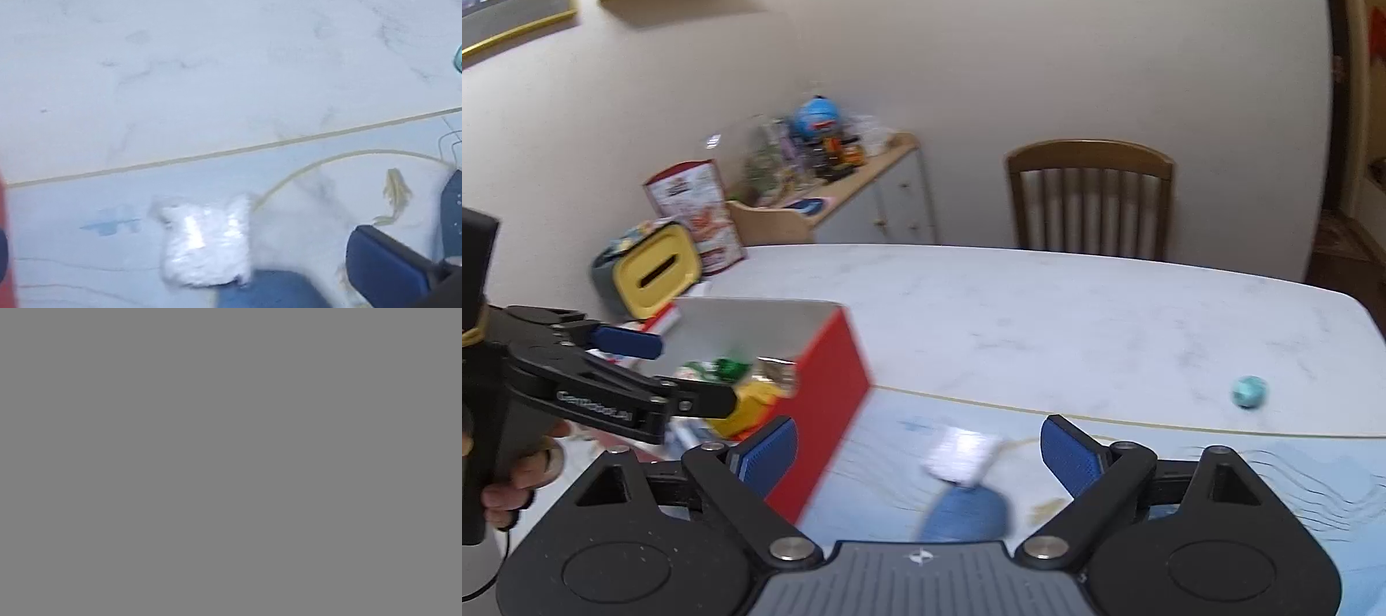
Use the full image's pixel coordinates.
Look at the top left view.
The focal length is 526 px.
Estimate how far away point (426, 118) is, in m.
0.38
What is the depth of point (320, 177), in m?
0.34
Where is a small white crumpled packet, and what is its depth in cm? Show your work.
Position in the image: (207, 251)
Endpoints: (164, 246), (249, 239)
Size in pixels = sqrt((249 - 164)^2 + (246 - 239)^2) = 85 px
Real size ≈ 5.0 cm
Depth = focal length * real size / size in pixels = 526 * 5.0 / 85 = 30.9 cm
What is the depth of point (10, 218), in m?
0.32
